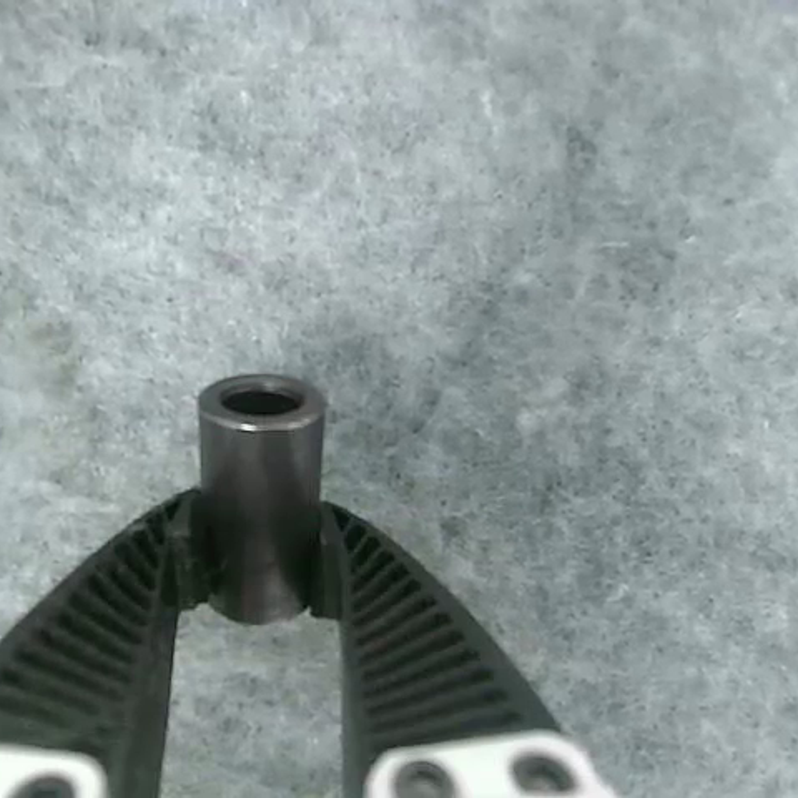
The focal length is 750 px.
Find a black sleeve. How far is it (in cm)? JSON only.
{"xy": [258, 482], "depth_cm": 11.3}
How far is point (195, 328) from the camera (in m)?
0.144
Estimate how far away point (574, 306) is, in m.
0.151
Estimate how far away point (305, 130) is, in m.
0.148
